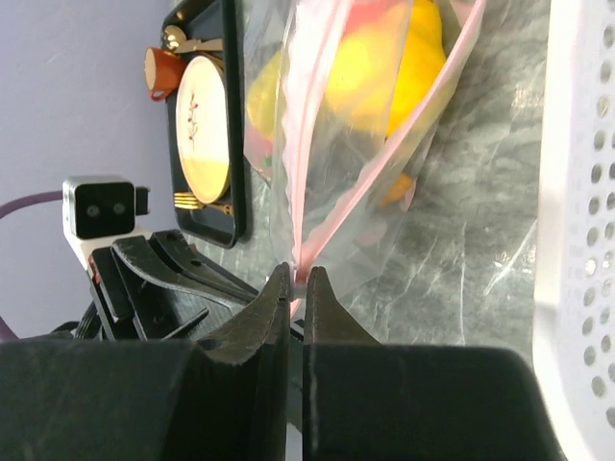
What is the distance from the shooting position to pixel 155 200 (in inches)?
27.95

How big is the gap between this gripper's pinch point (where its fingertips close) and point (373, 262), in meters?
0.18

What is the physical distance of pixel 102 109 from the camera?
0.63 m

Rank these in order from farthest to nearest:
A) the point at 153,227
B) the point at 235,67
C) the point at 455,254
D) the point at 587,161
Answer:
1. the point at 153,227
2. the point at 235,67
3. the point at 455,254
4. the point at 587,161

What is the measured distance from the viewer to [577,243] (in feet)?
0.44

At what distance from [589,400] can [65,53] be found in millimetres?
756

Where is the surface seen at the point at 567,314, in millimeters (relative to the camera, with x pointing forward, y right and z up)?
(135, 91, -31)

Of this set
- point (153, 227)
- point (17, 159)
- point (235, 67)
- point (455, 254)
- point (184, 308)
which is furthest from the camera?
point (153, 227)

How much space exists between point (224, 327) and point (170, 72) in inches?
23.30

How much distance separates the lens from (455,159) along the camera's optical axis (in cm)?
25.3

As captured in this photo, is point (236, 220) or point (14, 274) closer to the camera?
point (236, 220)

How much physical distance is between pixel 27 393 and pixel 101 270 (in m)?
0.24

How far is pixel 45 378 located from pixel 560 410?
6.42 inches

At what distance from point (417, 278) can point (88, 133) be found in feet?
1.98

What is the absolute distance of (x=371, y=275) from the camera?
323mm

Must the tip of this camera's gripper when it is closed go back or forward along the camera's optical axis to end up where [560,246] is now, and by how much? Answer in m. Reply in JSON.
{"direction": "back", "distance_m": 0.019}

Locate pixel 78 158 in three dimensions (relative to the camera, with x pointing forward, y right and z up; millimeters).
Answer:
(626, -396, 117)

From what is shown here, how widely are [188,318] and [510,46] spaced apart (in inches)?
9.77

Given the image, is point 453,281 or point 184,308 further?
point 453,281

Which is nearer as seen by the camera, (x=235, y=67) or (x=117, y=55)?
(x=235, y=67)

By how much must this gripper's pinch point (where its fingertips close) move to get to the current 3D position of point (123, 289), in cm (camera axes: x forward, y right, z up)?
(9.5, -12.0, -2.1)

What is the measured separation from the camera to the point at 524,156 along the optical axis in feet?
0.71

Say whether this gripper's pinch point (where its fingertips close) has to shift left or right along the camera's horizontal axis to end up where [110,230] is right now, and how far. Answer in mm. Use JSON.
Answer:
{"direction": "left", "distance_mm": 147}

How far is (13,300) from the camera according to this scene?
607mm

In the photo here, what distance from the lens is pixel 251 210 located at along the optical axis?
0.49 metres

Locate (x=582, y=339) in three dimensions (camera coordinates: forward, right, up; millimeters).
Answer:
(141, 101, -42)

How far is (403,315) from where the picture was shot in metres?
0.31
